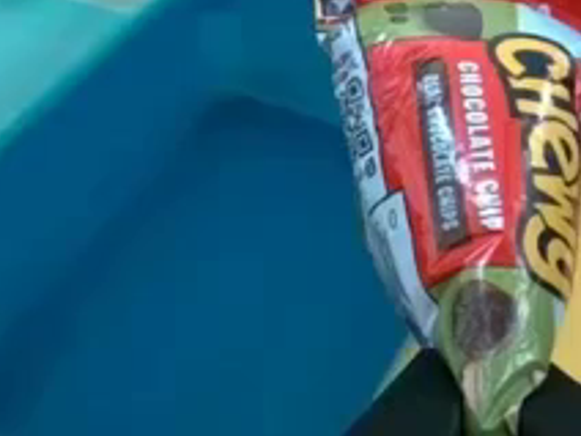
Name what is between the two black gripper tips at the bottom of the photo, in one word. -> Wrapper
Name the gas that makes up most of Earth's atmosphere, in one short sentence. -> Nitrogen makes up most of Earth's atmosphere.
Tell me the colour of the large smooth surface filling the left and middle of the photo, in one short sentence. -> The large smooth surface is blue.
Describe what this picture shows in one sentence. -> A black gripper holds a shiny red-and-green Chewy chocolate chip snack wrapper in front of a smooth blue surface.
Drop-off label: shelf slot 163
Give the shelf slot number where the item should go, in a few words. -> Slot 163
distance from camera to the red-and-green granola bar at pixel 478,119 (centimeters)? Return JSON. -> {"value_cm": 9.9}
